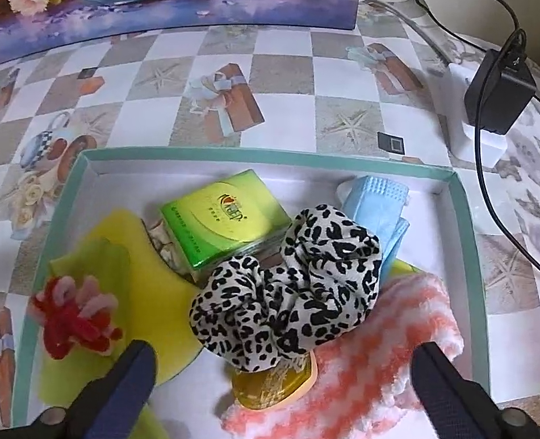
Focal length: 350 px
From this vantage point, how far off is pixel [333, 346]?
~17.0 centimeters
From this vantage point, how far off is the yellow-green cloth near [101, 273]?
~16.8 centimeters
From this vantage point, how far off is pixel [301, 129]?
~29.3 centimeters
